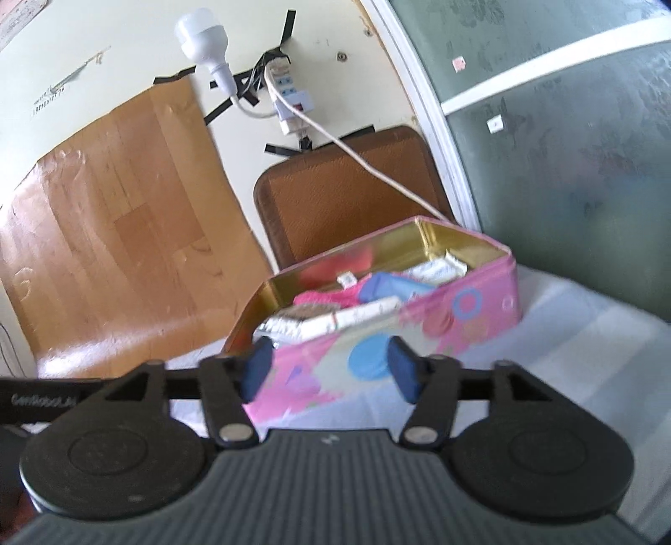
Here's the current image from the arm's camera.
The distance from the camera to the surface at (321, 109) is 56 cm.
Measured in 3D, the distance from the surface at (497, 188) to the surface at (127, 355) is 81 cm.
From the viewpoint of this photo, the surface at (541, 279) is 29 cm away.
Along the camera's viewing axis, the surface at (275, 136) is 56 cm out.
